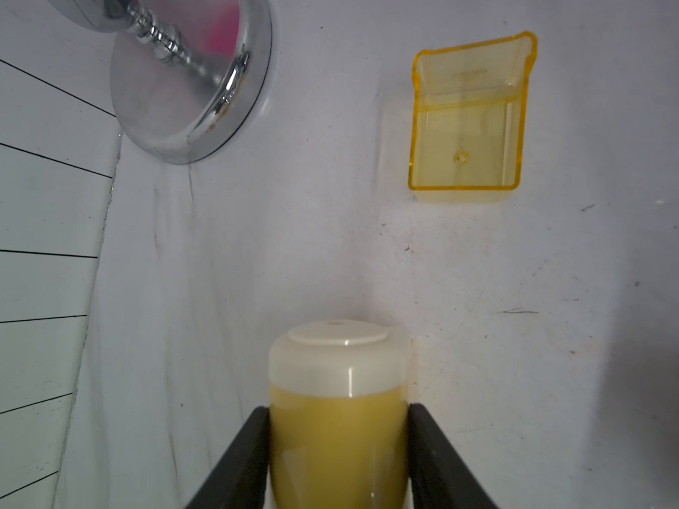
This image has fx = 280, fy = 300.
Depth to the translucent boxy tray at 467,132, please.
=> Around 0.142 m.
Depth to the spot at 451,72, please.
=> Around 0.136 m.
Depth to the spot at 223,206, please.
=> Around 0.191 m.
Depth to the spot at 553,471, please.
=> Around 0.125 m.
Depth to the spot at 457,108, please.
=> Around 0.144 m.
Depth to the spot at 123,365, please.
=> Around 0.218 m.
